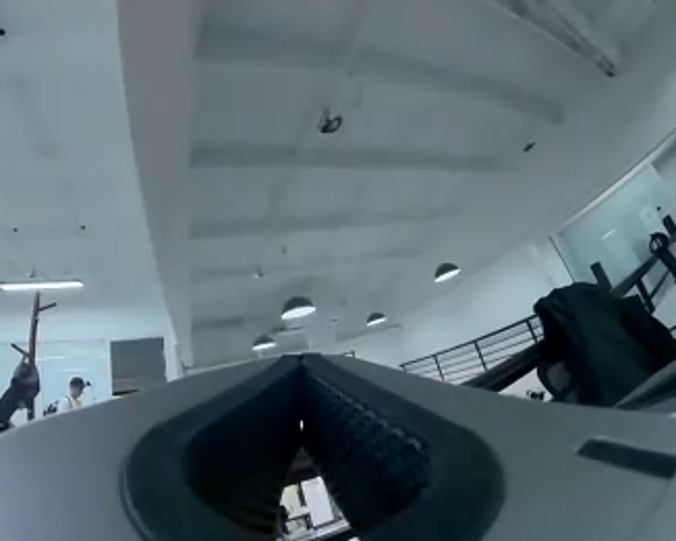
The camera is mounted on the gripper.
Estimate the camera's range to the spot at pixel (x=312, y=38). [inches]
The camera is 84.4 inches from the spot at pixel (x=312, y=38).

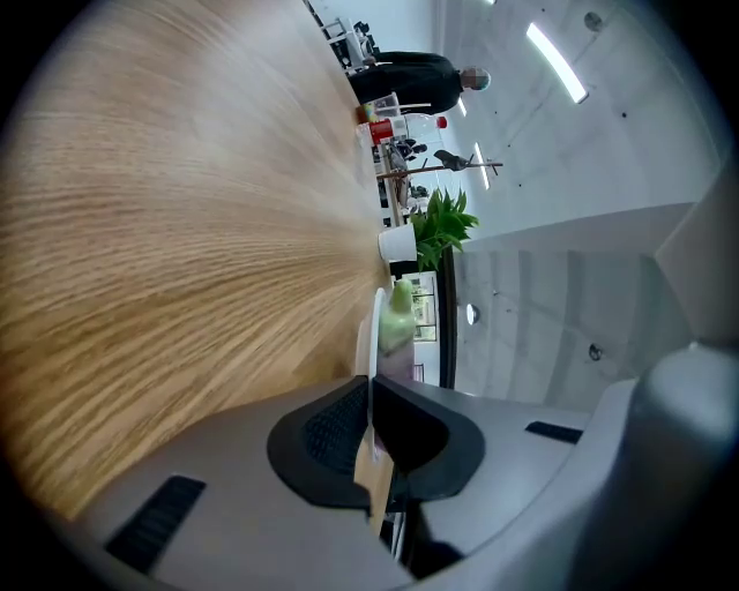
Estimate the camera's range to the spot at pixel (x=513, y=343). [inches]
The camera is 147.6 inches from the spot at pixel (x=513, y=343).

